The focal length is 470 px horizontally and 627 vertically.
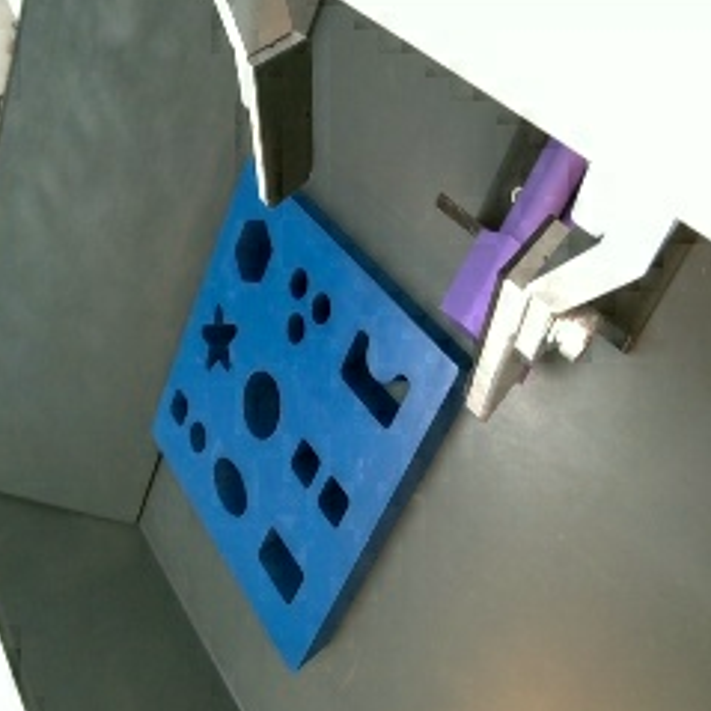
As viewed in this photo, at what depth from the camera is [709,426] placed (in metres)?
0.272

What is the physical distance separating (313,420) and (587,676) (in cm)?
22.6

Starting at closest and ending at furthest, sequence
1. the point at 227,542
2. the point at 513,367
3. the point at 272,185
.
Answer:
1. the point at 513,367
2. the point at 272,185
3. the point at 227,542

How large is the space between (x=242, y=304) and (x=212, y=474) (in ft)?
0.387

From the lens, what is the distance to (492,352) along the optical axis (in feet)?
0.384

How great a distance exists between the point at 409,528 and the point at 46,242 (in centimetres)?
38.6

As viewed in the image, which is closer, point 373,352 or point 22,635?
point 373,352

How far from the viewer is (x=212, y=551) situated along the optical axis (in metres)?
0.483

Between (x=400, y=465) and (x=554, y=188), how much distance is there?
16.1 cm

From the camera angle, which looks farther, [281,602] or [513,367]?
[281,602]

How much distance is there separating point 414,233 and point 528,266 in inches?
10.65

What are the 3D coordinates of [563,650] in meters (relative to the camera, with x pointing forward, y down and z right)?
(0.310, 0.148, 0.139)

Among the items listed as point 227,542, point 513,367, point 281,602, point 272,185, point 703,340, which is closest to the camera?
point 513,367

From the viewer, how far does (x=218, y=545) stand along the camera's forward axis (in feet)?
1.340

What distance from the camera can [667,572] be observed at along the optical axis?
0.921 ft

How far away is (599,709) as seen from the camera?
298 millimetres

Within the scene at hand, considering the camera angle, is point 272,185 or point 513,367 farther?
point 272,185

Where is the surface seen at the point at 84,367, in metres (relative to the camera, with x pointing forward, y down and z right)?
(0.474, 0.009, -0.281)

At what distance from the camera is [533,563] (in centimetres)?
32.1

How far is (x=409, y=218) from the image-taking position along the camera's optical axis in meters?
0.372

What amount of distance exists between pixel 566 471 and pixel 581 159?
0.155 metres

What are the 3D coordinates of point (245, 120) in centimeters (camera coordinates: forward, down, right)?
(42.9, -16.3, -10.2)

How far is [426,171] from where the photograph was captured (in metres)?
0.364
